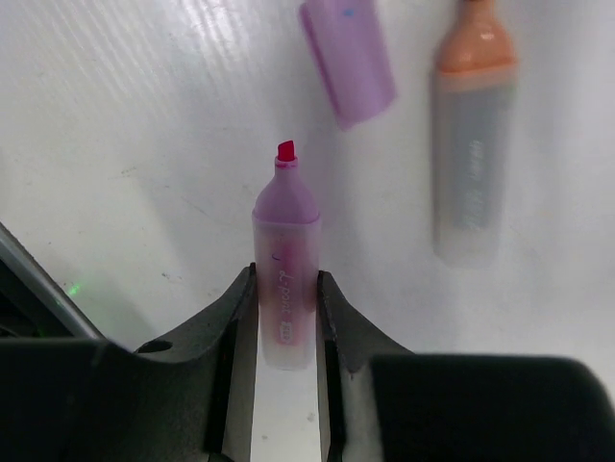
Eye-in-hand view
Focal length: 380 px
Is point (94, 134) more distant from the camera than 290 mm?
no
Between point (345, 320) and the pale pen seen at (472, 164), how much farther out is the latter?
41 mm
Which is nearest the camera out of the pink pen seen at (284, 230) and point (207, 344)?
point (207, 344)
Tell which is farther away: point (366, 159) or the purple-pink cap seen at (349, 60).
point (366, 159)
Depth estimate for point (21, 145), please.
145 mm
